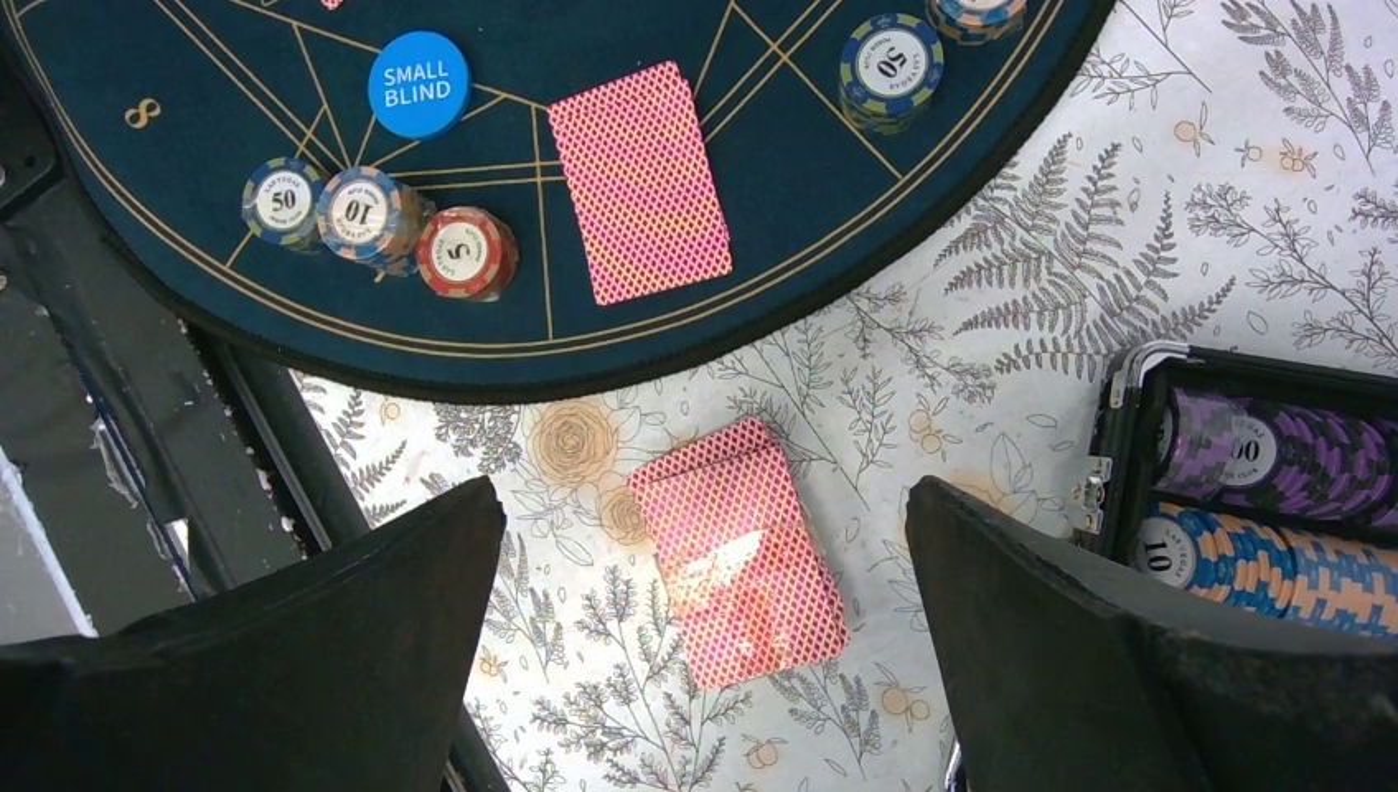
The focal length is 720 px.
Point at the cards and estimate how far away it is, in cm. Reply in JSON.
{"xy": [640, 182], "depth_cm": 31.6}
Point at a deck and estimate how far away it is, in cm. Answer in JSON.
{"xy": [739, 553], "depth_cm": 29.3}
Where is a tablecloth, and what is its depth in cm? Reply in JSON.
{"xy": [1022, 297], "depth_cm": 29.8}
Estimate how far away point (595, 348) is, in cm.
31.9
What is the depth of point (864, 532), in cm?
30.6
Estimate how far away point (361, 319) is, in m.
0.336
